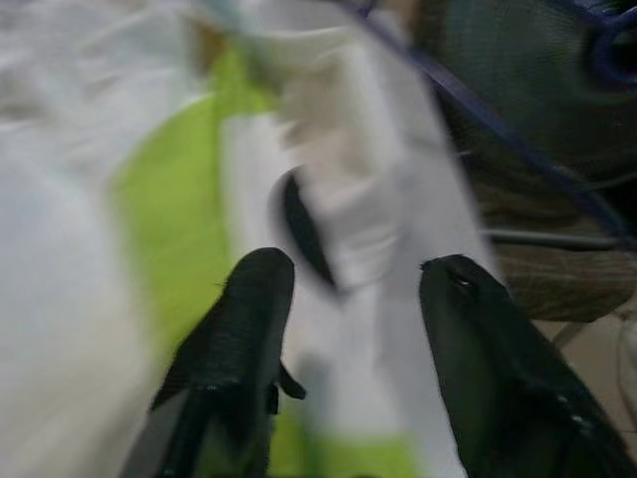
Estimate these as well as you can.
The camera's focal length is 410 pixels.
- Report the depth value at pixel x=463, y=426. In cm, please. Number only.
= 7.6
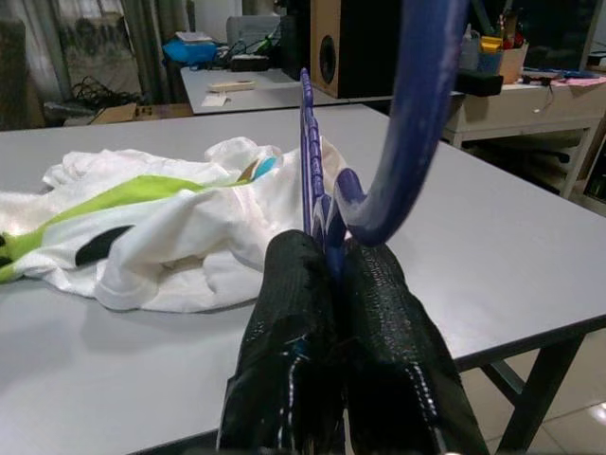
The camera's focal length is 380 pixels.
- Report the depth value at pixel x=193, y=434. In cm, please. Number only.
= 20.9
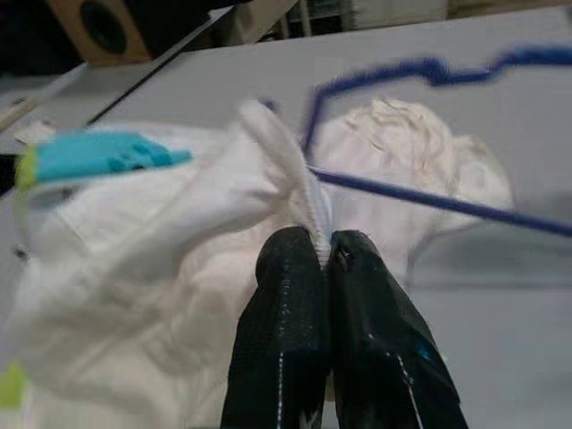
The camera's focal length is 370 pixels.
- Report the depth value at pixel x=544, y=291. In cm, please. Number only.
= 24.3
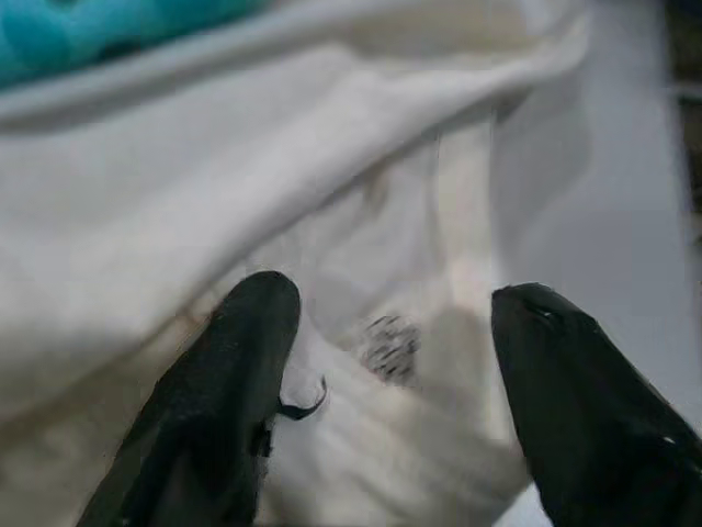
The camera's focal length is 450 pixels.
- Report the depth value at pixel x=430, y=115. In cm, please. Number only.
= 13.0
